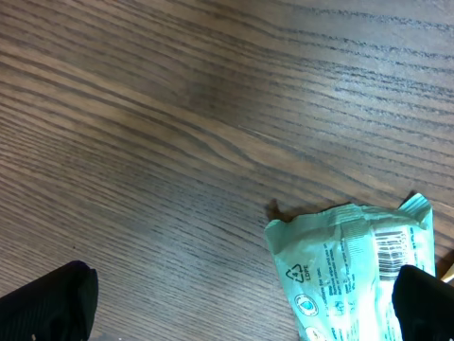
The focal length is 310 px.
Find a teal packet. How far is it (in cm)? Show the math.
Pixel: (342, 249)
Opposite edges: (282, 285), (433, 263)
Apparent size = √((433 - 282)² + (285 - 263)²) = 153 px
Actual size ≈ 7.3 cm
Distance = focal length × actual size / apparent size = 310 × 7.3 / 153 = 14.8 cm
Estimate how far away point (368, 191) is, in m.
0.158
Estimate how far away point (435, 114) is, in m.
0.144
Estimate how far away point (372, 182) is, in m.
0.156
